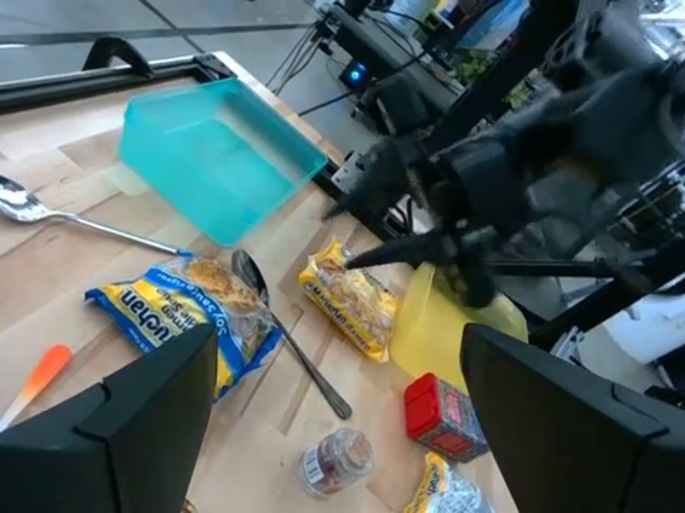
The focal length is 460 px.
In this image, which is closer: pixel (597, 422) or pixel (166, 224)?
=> pixel (597, 422)
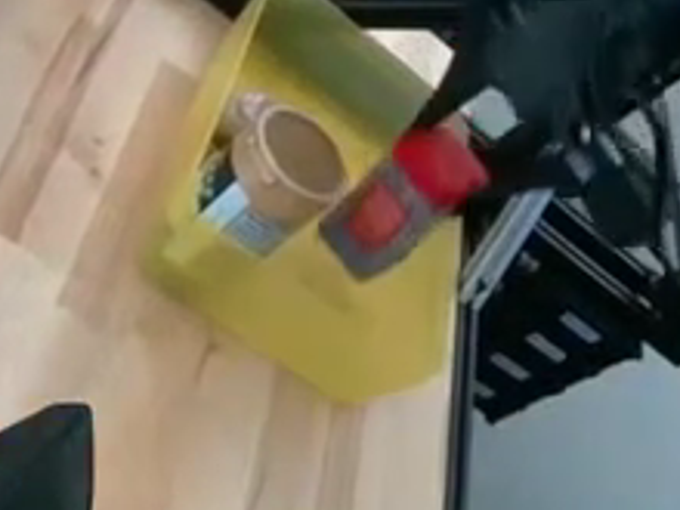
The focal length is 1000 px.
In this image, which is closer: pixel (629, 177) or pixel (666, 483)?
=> pixel (629, 177)
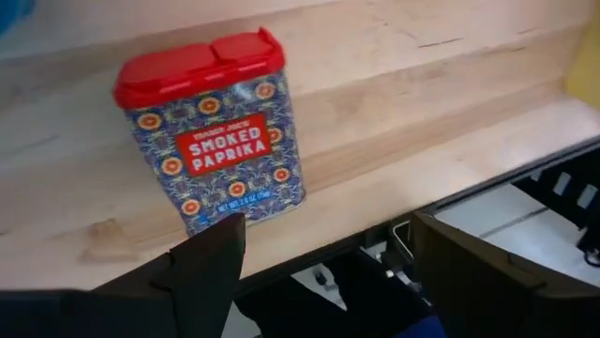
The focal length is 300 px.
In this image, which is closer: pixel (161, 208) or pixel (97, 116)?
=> pixel (97, 116)
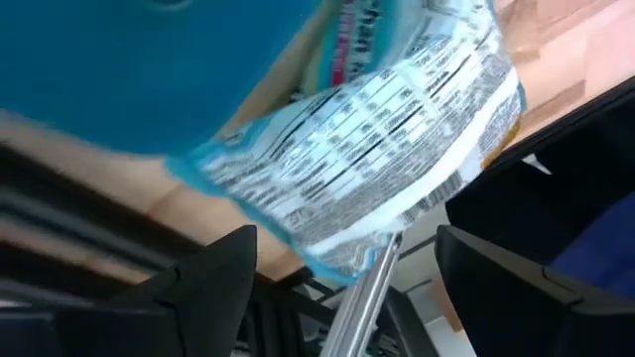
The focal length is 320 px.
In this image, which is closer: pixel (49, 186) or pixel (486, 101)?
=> pixel (486, 101)
